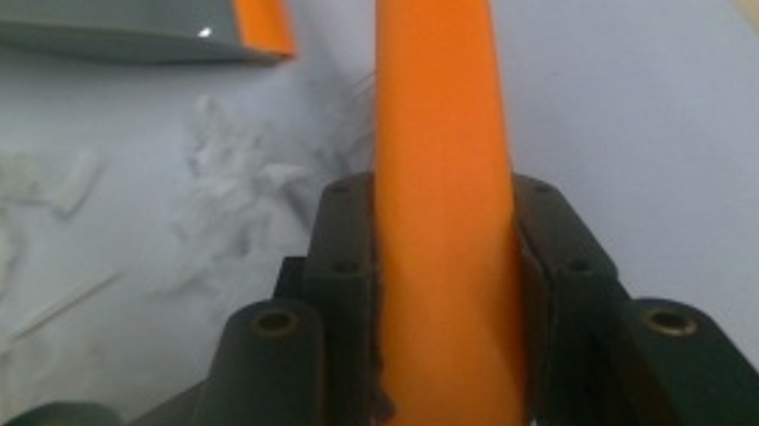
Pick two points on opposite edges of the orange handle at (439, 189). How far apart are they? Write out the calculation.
Physical size ≈ 1.9 cm
Endpoints: (376, 189), (509, 189)
Size in pixels = 509 - 376 = 133 px
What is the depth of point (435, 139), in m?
0.090
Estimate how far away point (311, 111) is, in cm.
17.9
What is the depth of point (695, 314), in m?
0.070
